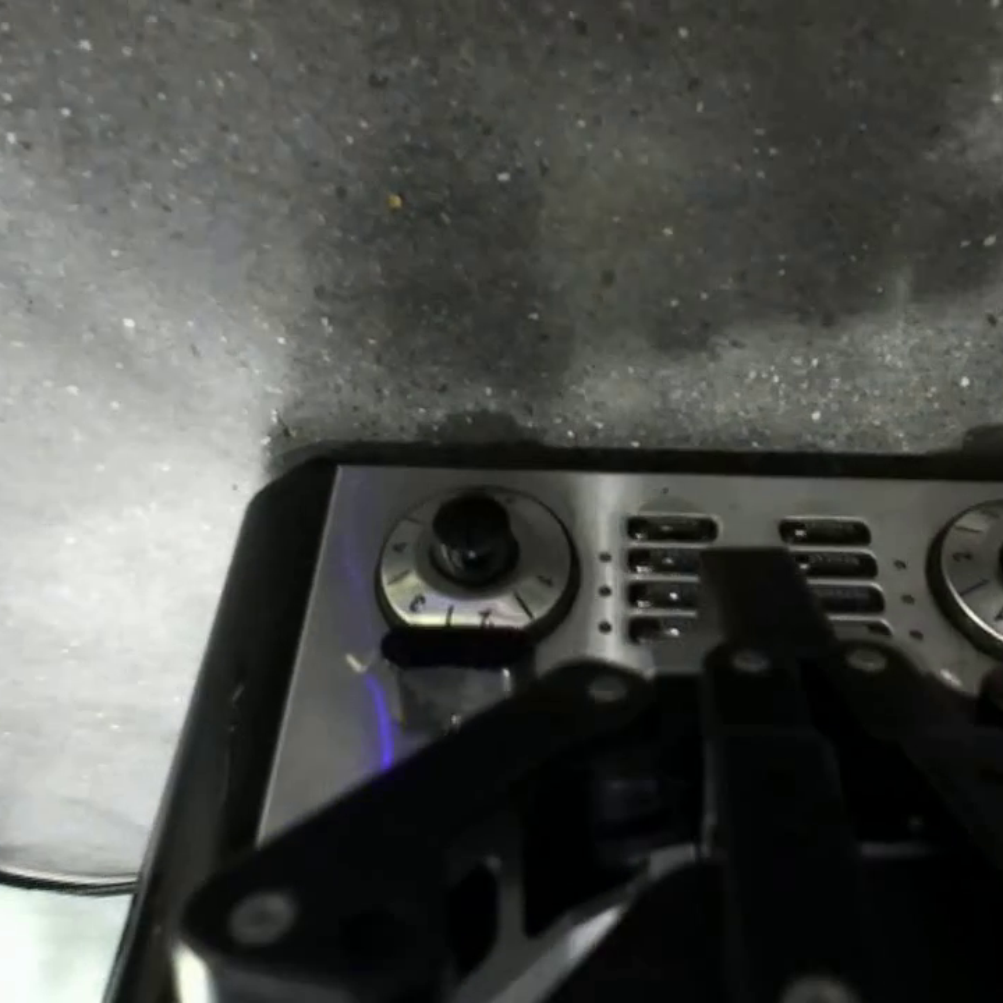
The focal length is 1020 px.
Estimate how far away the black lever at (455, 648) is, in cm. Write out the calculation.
Actual span ≈ 3.5 cm
Edges: (382, 647), (532, 651)
Span in pixels = sqrt((532 - 382)^2 + (651 - 647)^2) = 150 px
Distance = focal length * actual span / span in pixels = 1020 * 3.5 / 150 = 23.8 cm
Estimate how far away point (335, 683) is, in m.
0.234
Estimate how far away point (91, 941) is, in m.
0.625
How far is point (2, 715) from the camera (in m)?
0.437
